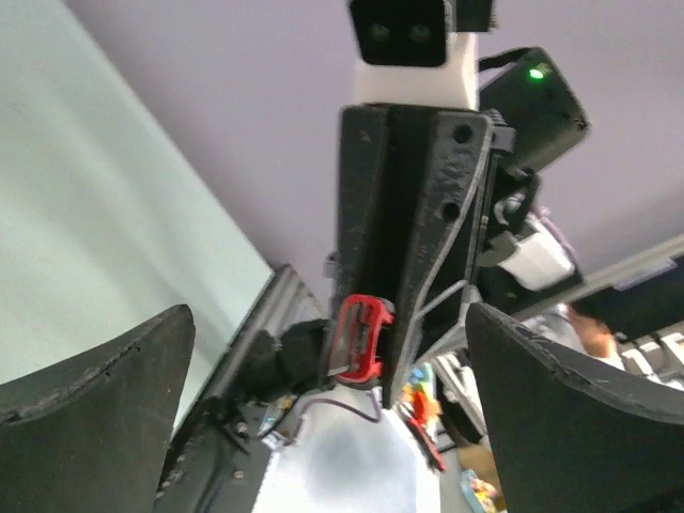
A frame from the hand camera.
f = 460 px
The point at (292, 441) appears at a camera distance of 66.7cm.
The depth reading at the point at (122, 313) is 52.6cm.
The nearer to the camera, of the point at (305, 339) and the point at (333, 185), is the point at (305, 339).
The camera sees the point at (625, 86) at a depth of 71.0cm.
